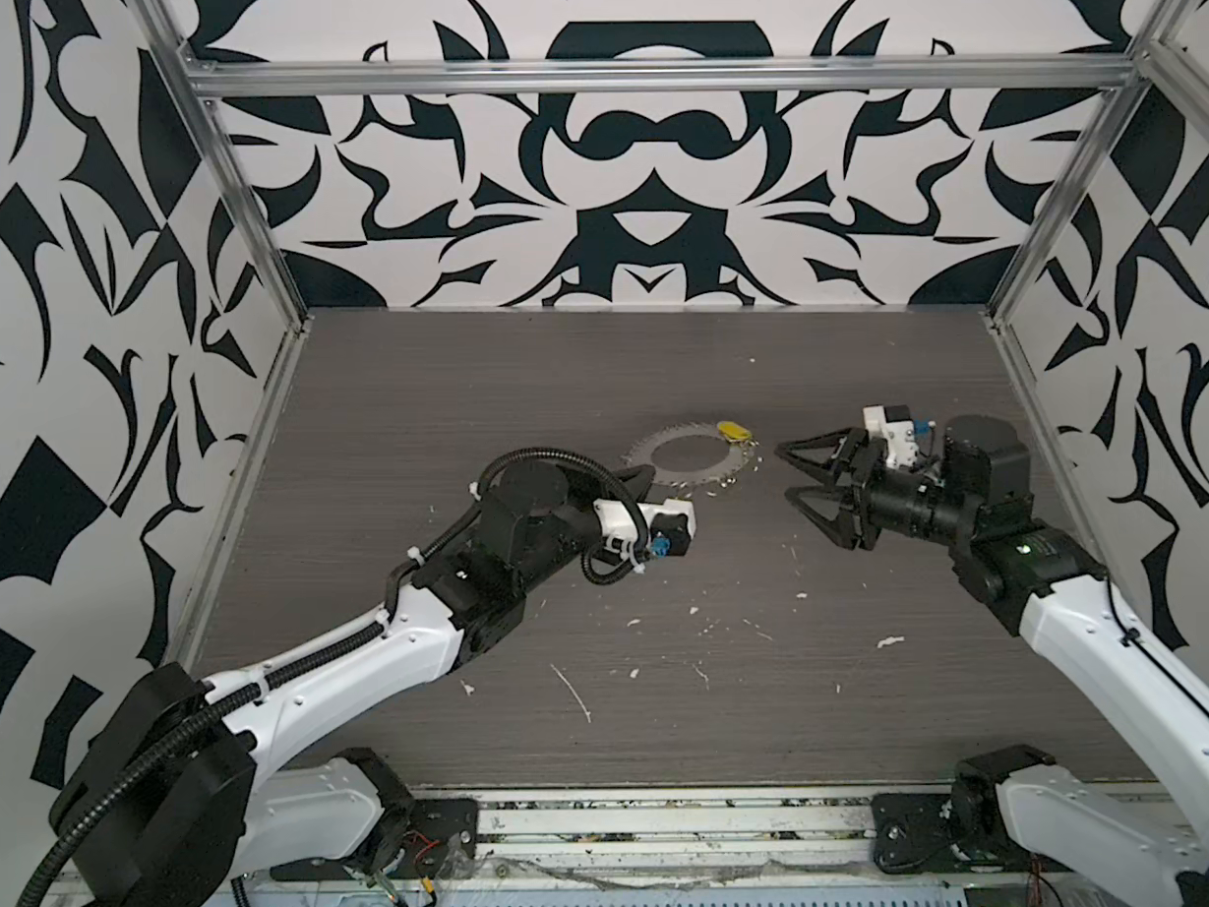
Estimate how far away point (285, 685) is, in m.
0.468
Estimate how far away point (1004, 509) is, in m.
0.612
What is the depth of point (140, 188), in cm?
88.2
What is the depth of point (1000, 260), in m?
1.200
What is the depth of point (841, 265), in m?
1.214
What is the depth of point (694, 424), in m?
0.876
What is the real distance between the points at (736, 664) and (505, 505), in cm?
43.6
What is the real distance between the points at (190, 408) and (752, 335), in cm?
84.7
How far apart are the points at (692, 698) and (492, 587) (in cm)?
35.5
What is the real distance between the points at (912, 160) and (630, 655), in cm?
78.4
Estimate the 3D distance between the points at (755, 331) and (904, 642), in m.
0.556
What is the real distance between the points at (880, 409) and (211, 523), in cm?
89.5
